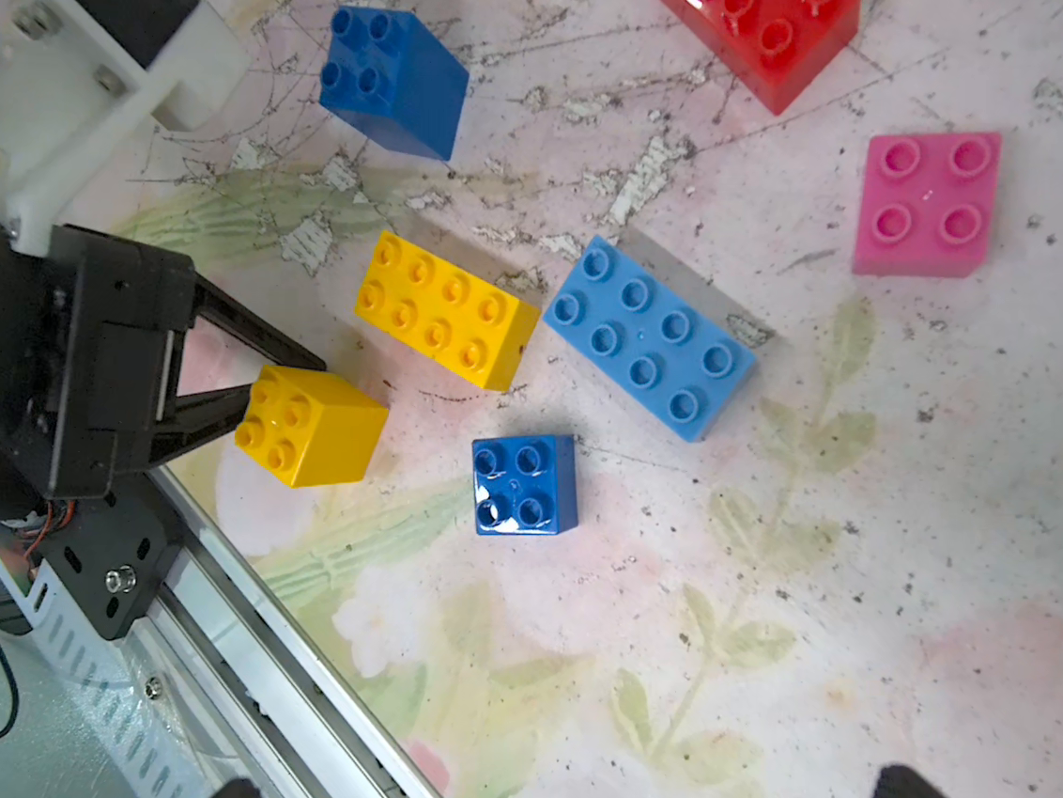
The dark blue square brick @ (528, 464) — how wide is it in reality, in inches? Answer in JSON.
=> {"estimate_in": 1.3}
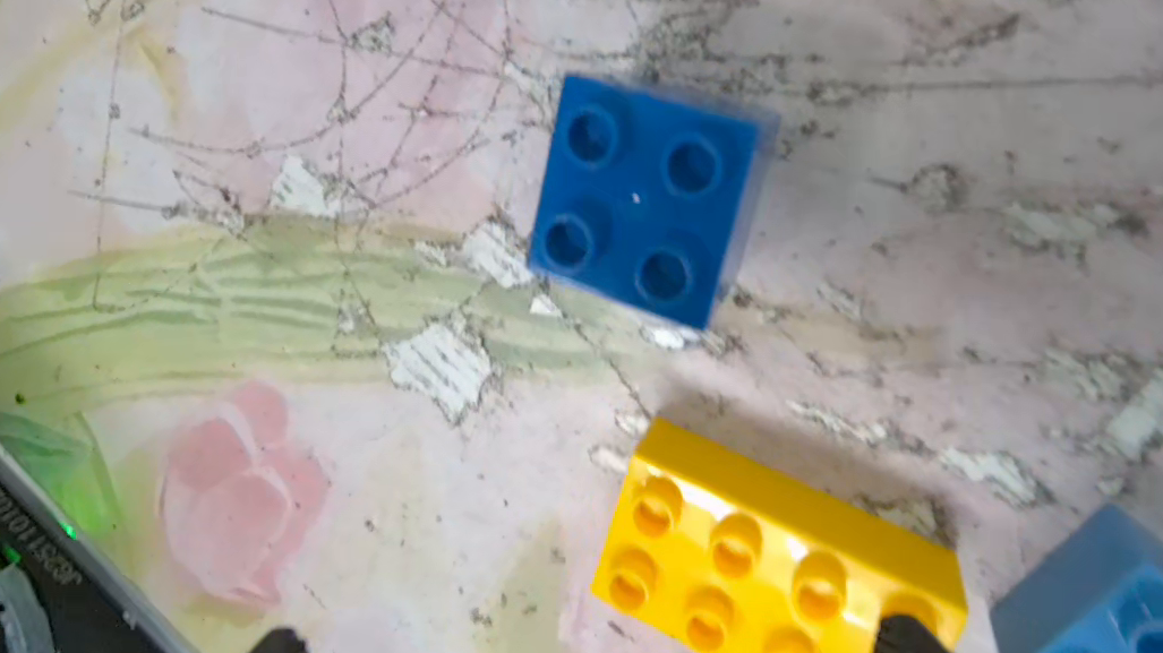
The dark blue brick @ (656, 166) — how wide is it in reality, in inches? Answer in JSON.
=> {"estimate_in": 1.3}
